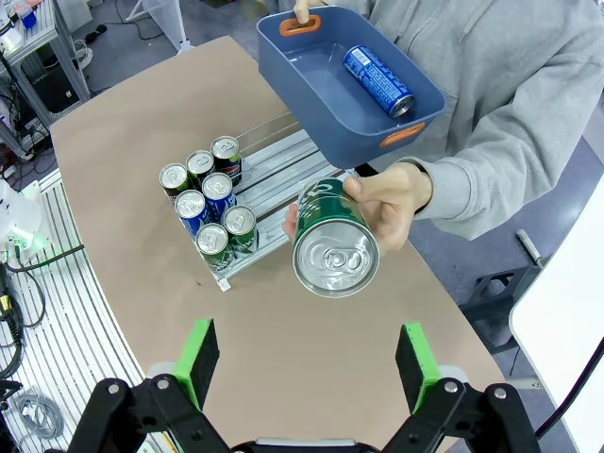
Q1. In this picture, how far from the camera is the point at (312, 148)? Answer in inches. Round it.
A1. 30in

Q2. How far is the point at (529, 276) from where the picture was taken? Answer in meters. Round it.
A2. 1.23m

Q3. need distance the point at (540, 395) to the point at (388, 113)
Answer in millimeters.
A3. 1960mm

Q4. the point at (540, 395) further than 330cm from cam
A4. Nope

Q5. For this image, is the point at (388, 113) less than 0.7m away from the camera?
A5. Yep

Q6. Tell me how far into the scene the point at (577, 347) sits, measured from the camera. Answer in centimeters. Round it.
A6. 65cm

